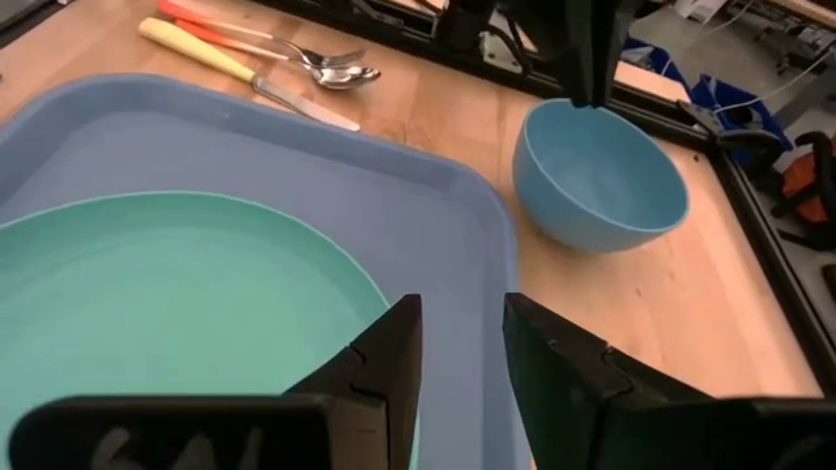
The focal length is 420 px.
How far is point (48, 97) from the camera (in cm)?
28.2
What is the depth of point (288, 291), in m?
0.267
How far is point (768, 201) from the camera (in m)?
2.219
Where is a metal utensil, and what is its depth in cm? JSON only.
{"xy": [161, 31], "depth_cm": 37.4}
